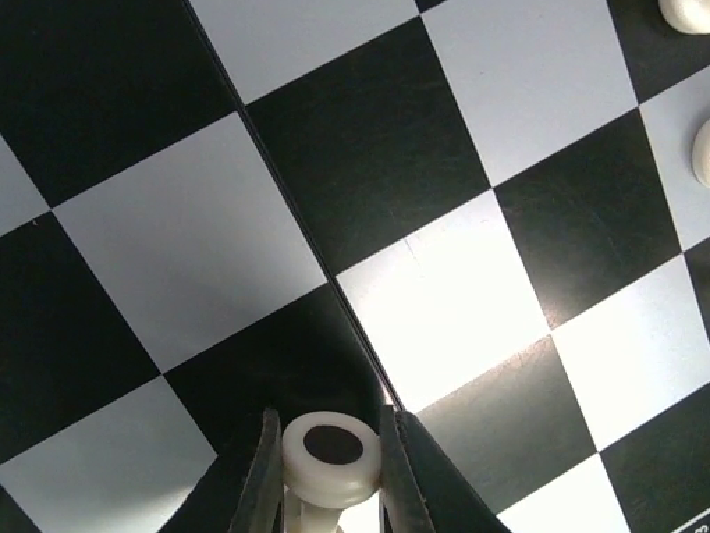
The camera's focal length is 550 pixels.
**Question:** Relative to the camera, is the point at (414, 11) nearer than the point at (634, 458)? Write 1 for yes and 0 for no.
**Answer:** 1

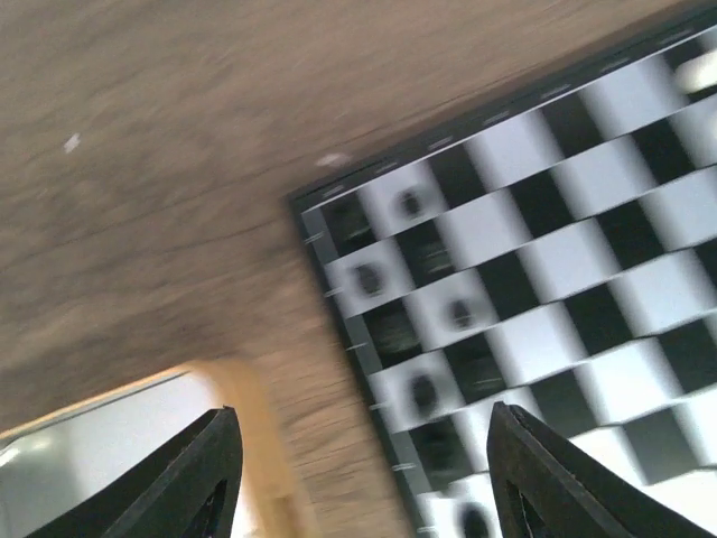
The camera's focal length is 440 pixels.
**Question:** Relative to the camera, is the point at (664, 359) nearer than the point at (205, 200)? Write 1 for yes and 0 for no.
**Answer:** 1

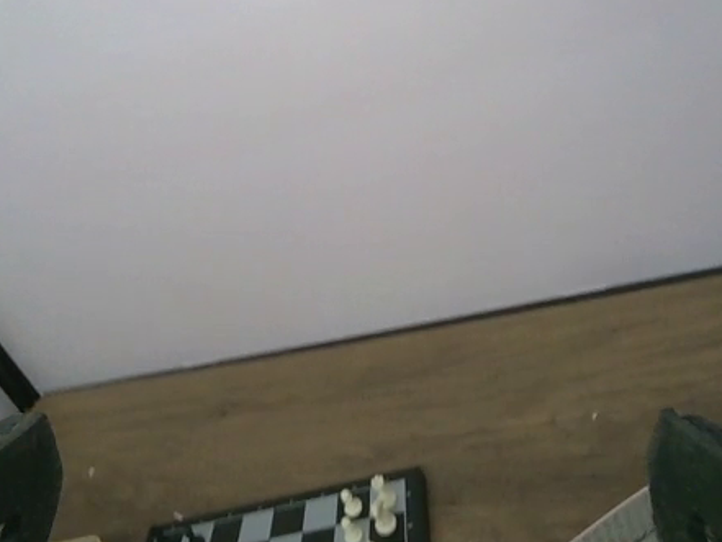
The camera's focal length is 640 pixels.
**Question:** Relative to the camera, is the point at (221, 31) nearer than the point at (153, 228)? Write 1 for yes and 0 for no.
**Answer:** 1

